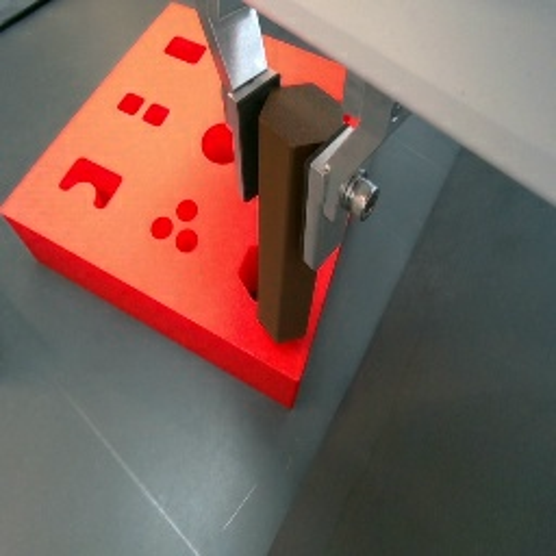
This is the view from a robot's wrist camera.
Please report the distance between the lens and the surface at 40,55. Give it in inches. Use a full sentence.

In camera coordinates, the surface at 40,55 has a depth of 15.1 inches.

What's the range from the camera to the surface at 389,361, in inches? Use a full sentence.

From the viewpoint of this photo, the surface at 389,361 is 9.2 inches away.

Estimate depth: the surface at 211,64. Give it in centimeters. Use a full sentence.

The range from the camera to the surface at 211,64 is 30.8 centimeters.

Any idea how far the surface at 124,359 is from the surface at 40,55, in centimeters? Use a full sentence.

The direct distance between the surface at 124,359 and the surface at 40,55 works out to 31.1 centimeters.

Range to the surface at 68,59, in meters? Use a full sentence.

The surface at 68,59 appears at a camera distance of 0.382 meters.

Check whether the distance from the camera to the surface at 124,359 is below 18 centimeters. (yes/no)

No.

